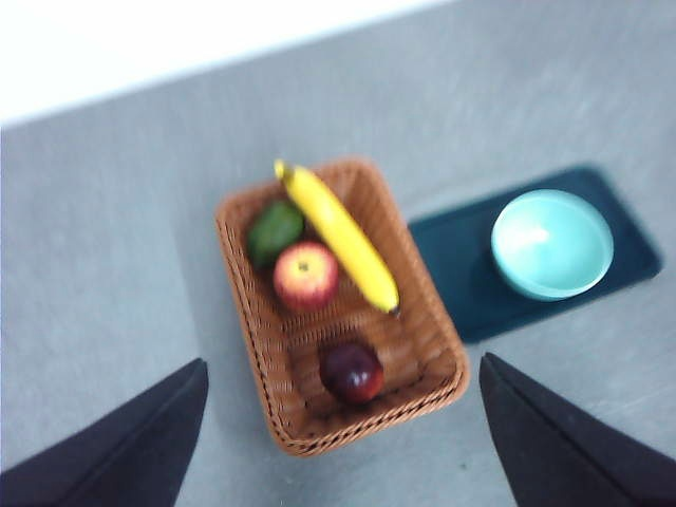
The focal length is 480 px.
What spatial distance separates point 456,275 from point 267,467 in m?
0.292

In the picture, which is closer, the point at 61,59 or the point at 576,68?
the point at 61,59

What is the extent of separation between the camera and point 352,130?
667 millimetres

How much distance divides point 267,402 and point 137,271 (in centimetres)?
25.2

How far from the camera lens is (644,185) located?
2.015ft

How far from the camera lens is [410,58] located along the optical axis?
2.375 ft

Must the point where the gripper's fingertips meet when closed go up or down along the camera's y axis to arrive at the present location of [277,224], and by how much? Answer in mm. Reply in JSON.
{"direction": "up", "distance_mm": 62}

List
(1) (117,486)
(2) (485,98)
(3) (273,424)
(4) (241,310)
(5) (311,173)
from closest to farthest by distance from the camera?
(1) (117,486) → (3) (273,424) → (4) (241,310) → (5) (311,173) → (2) (485,98)

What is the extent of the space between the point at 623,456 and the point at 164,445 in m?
0.084

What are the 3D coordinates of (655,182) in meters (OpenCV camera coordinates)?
(0.395, -0.092, 0.616)

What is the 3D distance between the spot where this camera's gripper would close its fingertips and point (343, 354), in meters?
0.339

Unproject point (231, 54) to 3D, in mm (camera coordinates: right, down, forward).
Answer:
(-173, -303, 731)

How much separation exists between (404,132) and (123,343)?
1.452ft

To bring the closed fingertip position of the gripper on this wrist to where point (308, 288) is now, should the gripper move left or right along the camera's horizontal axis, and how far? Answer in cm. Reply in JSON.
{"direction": "left", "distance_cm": 3.8}

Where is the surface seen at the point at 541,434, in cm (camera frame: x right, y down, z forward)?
(3.7, 3.4, 9.0)

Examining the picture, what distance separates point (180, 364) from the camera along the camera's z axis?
20.71 inches

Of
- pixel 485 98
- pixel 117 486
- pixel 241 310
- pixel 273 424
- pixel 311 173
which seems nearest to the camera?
pixel 117 486

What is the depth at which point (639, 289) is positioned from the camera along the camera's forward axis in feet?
1.813

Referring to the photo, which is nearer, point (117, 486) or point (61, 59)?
point (117, 486)

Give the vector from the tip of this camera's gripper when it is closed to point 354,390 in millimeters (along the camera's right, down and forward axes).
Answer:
(7, 98, 325)

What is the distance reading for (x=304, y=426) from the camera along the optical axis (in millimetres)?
463

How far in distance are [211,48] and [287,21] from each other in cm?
11.9

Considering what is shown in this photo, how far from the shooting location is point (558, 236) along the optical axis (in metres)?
0.567

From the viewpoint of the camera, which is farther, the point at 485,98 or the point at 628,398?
the point at 485,98

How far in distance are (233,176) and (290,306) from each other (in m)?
0.231

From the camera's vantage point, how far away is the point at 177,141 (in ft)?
2.195

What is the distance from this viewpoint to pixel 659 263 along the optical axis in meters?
0.561
